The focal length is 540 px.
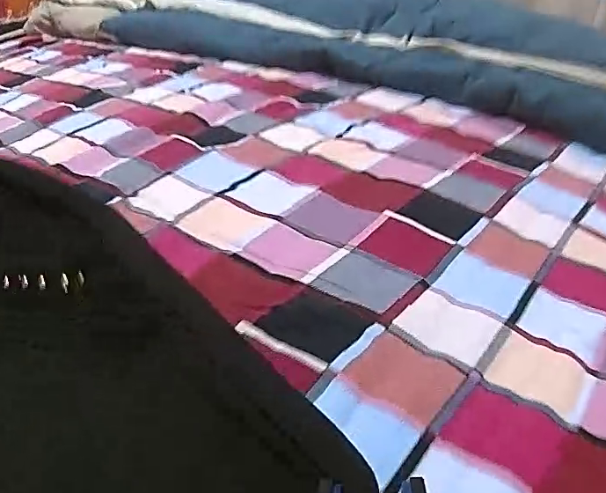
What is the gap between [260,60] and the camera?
84.1 centimetres

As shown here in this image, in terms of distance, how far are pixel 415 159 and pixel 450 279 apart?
0.20 metres

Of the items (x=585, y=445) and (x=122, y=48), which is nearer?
(x=585, y=445)

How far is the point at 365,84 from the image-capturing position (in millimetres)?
767

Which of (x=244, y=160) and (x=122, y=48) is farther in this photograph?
(x=122, y=48)

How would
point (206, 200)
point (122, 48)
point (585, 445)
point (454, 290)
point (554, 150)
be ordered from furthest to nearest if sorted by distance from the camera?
1. point (122, 48)
2. point (554, 150)
3. point (206, 200)
4. point (454, 290)
5. point (585, 445)

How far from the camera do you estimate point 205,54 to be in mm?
902

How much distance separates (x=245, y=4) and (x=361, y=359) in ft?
2.73

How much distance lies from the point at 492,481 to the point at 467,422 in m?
0.04

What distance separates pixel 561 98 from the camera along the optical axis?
64.1 centimetres

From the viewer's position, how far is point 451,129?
0.64 metres

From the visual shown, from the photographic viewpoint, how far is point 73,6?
117.2 cm

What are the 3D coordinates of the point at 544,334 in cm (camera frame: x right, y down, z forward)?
(16.6, 5.6, 34.4)

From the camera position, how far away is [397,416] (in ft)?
0.93

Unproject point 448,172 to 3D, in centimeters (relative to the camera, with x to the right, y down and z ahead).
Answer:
(14.5, -7.9, 54.0)

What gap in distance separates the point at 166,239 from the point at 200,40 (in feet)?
2.00

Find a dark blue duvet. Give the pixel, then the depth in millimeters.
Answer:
(459, 45), 735 millimeters

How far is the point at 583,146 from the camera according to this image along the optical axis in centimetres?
63.9
